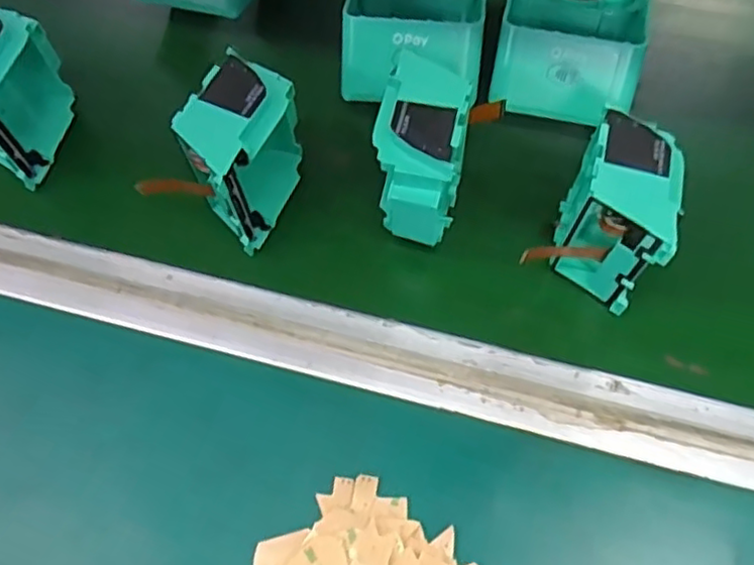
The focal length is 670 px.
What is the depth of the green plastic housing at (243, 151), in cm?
35.1
